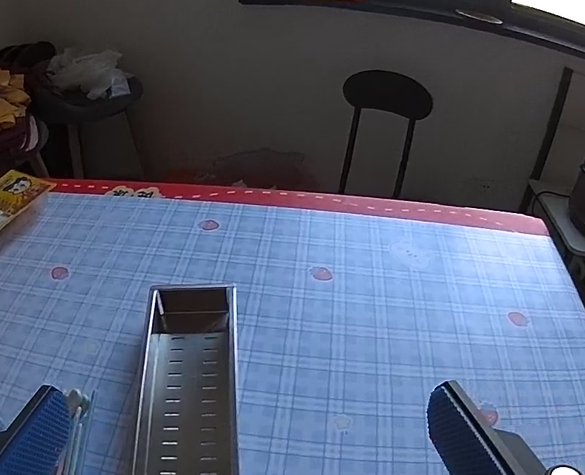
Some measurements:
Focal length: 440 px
Query: What's the z-distance of pixel (245, 138) from the camera?
Result: 142.5 centimetres
Query: distance camera pixel (158, 240)
Result: 60.8 centimetres
Query: Q: distance between pixel (117, 271) and pixel (158, 240)?
Result: 8.0 centimetres
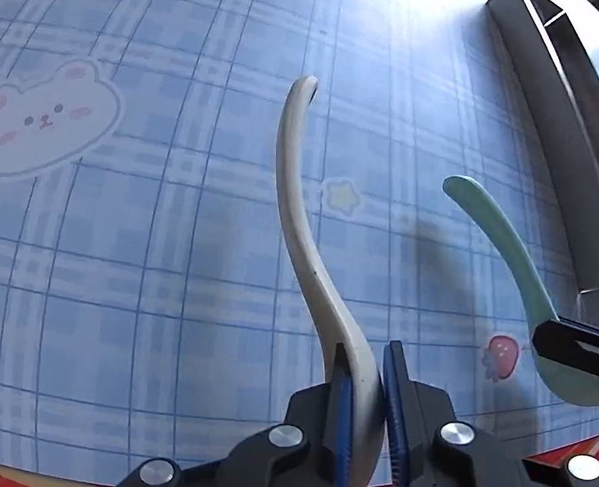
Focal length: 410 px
Query: What's the z-distance of pixel (219, 392) from the camera?
Result: 14.1 centimetres
Query: distance camera pixel (203, 417)
Result: 13.6 centimetres
Query: Q: distance between pixel (13, 216) and pixel (233, 103)?
Result: 10.6 centimetres
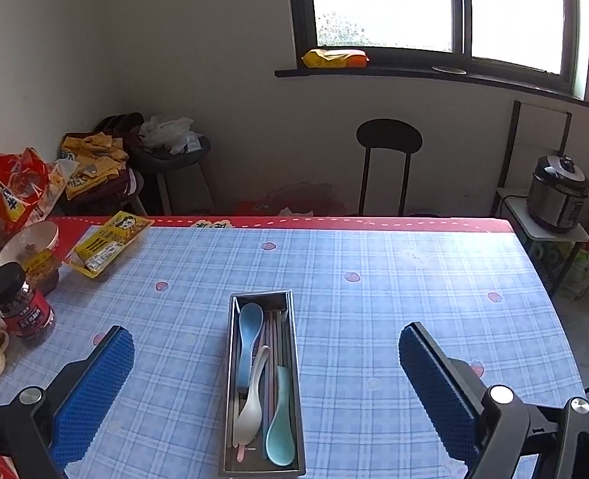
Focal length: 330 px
Query: What's the z-distance of pixel (300, 139) from the camera?
Result: 135.1 centimetres
Query: distance camera pixel (80, 341)
Result: 48.2 centimetres
Query: Q: distance between pixel (216, 409) and pixel (454, 406)?
Result: 40.4 centimetres
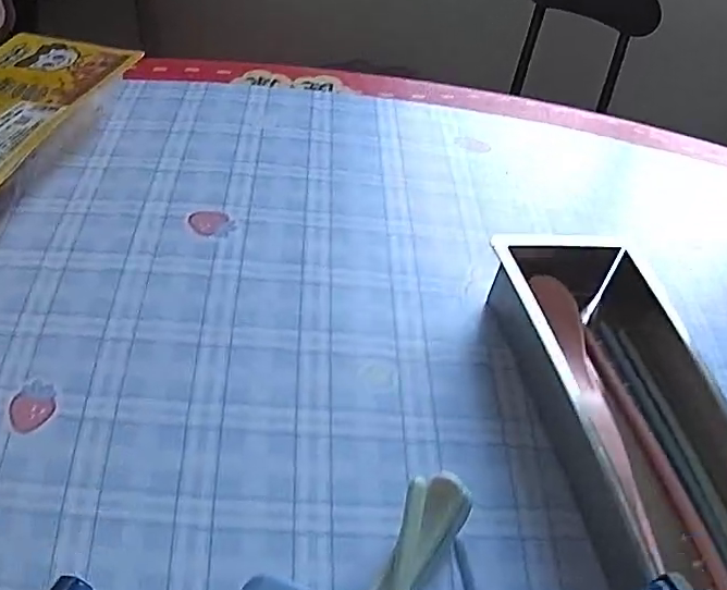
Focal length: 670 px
Query: What's the z-distance of pixel (392, 123) from the camera?
Result: 52.5 centimetres
Query: distance camera pixel (50, 482)
Result: 26.8 centimetres
Query: Q: distance between pixel (374, 221) and pixel (133, 154)?
Result: 17.8 centimetres
